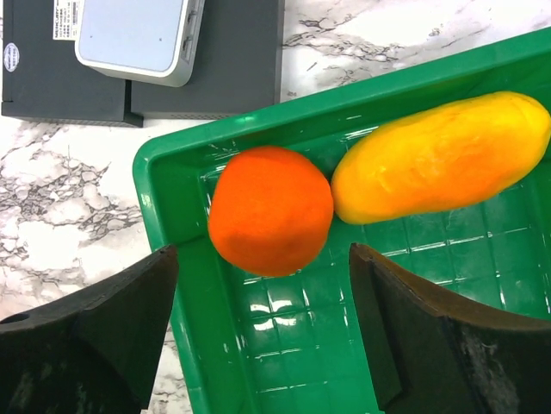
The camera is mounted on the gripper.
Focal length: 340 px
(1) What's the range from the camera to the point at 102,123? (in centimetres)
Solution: 24.8 centimetres
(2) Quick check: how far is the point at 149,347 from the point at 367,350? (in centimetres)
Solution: 7.9 centimetres
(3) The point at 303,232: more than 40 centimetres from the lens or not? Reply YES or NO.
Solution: NO
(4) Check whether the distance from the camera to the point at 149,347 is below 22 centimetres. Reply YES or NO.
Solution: YES
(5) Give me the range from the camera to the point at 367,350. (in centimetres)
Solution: 12.6 centimetres
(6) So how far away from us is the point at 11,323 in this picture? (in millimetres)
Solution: 70 millimetres
